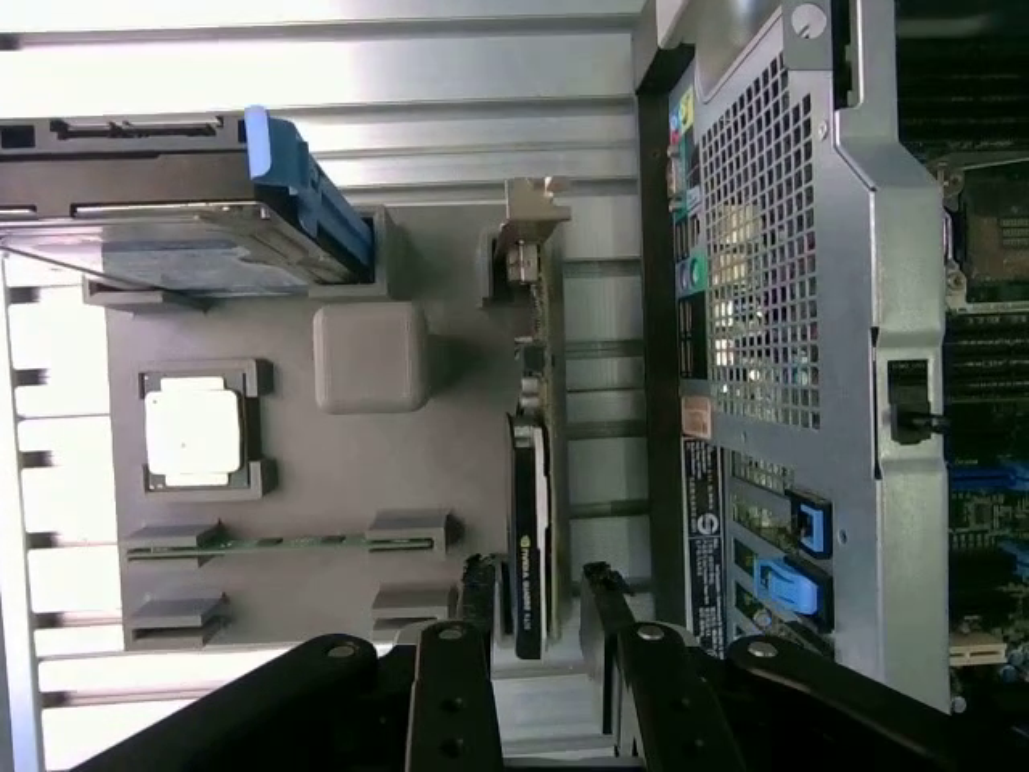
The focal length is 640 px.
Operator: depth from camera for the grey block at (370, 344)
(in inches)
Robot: 6.5 inches
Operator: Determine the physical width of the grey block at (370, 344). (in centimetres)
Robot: 2.9 centimetres
